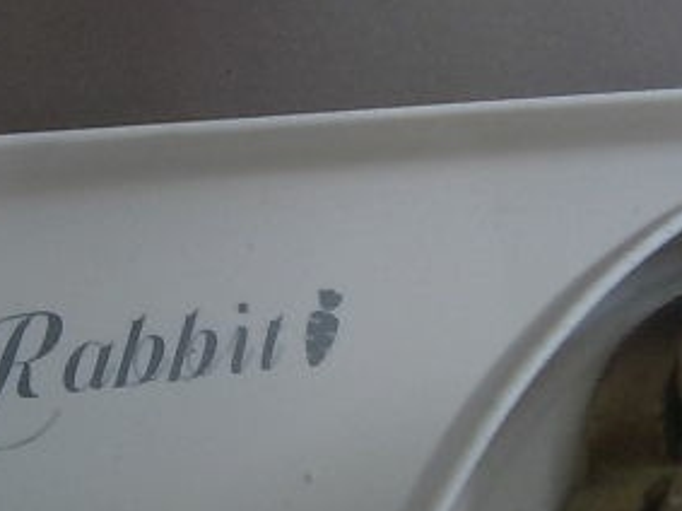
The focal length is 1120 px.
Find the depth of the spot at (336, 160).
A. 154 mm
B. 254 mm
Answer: B
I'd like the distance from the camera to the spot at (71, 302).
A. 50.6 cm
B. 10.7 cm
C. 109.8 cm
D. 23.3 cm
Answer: D
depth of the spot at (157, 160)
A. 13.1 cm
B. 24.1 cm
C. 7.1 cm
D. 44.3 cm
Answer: B
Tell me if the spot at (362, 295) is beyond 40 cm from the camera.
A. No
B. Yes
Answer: A
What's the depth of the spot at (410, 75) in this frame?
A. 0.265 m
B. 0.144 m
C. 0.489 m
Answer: A
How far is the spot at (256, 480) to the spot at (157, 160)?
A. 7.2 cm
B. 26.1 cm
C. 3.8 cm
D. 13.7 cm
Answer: A
